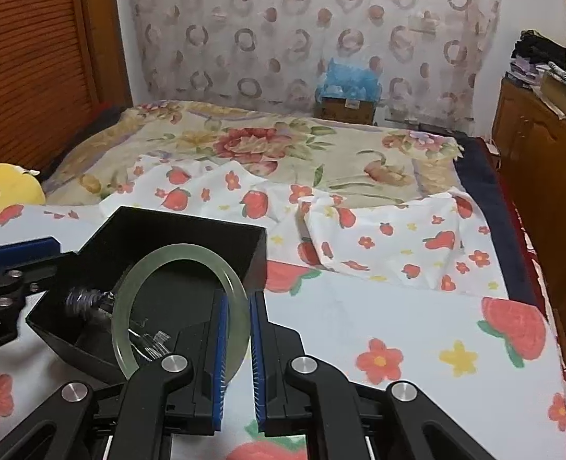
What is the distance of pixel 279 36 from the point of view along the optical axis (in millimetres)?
1673

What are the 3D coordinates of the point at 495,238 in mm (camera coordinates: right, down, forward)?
(563, 25, 713)

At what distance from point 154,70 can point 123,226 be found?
2148 millimetres

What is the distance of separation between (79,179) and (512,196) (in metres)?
2.053

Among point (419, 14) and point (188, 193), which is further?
point (419, 14)

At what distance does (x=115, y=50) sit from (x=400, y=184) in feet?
6.404

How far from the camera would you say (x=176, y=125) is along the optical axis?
3.820 ft

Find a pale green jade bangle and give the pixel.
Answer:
(177,314)

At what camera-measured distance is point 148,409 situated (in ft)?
0.195

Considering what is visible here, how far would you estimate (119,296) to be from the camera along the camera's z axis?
0.136 metres

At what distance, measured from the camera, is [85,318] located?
208 millimetres

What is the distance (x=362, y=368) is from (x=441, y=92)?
1.931 metres

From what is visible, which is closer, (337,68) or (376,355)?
(376,355)

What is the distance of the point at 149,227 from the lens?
244 mm

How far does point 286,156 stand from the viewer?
102.8 centimetres

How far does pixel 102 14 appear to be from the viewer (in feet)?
4.716

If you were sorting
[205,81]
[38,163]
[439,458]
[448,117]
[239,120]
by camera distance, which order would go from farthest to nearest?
[205,81] → [448,117] → [239,120] → [38,163] → [439,458]

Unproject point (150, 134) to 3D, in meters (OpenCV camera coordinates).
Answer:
(-0.482, -0.352, 1.075)
